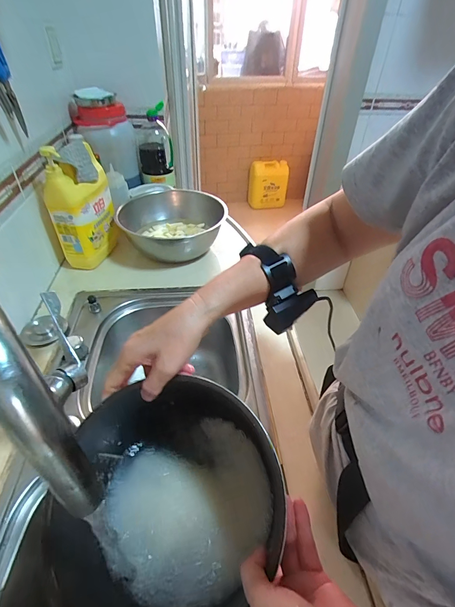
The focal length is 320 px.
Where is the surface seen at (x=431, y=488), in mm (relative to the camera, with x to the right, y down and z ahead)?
(136, 123, 213)

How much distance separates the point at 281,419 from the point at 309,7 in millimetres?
2755

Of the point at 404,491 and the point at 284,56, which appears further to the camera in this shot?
the point at 284,56

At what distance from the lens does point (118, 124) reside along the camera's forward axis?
87.9 cm

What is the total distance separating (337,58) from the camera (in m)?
1.283

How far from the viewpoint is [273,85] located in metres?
2.081

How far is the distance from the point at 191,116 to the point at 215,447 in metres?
1.917

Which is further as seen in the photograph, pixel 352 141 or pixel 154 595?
pixel 352 141

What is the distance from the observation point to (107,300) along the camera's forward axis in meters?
0.725

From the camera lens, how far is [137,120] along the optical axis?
3.081ft

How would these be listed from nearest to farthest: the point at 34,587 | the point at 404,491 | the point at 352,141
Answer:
1. the point at 404,491
2. the point at 34,587
3. the point at 352,141

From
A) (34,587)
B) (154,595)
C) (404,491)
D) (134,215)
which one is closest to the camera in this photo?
(404,491)

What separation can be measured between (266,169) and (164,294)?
191.7 centimetres

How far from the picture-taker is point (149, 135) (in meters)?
0.954

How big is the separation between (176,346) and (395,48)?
1455 millimetres

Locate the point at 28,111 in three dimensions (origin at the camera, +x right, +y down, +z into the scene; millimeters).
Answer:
(-511, -492, 821)

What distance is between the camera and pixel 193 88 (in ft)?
6.029

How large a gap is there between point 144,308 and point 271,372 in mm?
328

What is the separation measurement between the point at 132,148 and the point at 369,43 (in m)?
0.940

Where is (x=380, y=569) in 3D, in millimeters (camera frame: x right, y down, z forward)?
(158, 274, 329)

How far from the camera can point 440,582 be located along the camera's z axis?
10.10 inches

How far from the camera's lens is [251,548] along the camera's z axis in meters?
0.365

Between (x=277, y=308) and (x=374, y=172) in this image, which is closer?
(x=374, y=172)
